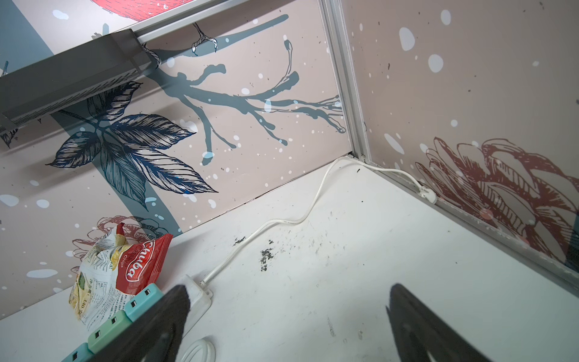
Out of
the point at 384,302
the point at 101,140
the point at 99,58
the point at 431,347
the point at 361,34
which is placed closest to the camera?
the point at 431,347

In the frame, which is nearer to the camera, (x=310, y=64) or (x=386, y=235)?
(x=386, y=235)

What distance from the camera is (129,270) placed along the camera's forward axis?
35.9cm

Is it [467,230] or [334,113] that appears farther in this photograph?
[334,113]

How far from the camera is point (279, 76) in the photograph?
51.6cm

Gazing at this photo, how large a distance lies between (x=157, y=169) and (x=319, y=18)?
53.6 centimetres

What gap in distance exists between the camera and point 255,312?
0.288m

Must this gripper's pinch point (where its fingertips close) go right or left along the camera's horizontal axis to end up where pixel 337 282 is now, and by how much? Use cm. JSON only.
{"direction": "right", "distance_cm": 6.9}

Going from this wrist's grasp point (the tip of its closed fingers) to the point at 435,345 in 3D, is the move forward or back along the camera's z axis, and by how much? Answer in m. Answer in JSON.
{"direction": "back", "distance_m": 0.029}

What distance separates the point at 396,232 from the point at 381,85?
27.7 centimetres

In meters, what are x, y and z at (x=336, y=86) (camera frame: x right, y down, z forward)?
(0.130, -0.232, 0.549)

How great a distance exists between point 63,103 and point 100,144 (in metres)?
0.177

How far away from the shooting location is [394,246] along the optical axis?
294 mm

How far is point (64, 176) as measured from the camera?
1.612 feet

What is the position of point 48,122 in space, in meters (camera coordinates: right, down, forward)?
(-0.535, -0.114, 0.451)

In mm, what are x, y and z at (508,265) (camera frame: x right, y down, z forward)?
(245, 91, 225)

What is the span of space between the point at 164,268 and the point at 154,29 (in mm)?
468

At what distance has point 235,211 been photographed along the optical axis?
54.8 cm

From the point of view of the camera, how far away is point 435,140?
0.341 m

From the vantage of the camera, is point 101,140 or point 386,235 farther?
point 101,140

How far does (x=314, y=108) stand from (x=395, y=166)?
0.253m

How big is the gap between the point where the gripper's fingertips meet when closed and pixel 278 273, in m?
0.253

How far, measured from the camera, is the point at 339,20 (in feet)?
1.504

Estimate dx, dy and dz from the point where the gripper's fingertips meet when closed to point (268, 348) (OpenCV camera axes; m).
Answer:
(-0.023, 0.141, 0.149)

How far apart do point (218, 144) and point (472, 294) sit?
543mm

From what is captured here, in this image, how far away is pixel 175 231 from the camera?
59.4 cm

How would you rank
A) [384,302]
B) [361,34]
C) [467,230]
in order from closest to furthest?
1. [384,302]
2. [467,230]
3. [361,34]
